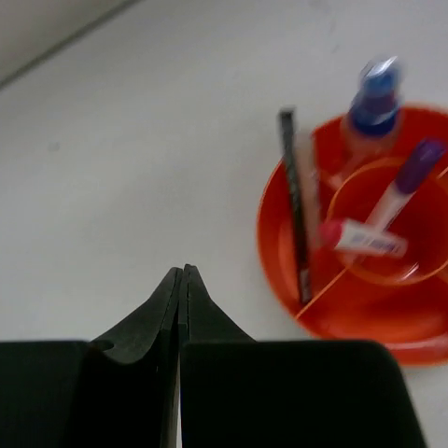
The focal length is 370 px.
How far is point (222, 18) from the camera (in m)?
0.378
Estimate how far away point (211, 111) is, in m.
0.364
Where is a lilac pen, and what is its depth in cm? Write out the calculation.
Pixel: (425, 156)
Endpoints: (396, 177), (415, 191)
Span in the image = sqrt((415 - 396)^2 + (191 - 177)^2) = 24 px
Actual span: about 1.2 cm
Distance from the camera = focal length * actual span / span in the image = 370 * 1.2 / 24 = 18.5 cm
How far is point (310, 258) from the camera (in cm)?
24.2
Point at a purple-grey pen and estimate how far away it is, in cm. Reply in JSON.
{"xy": [290, 142], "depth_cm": 22.7}
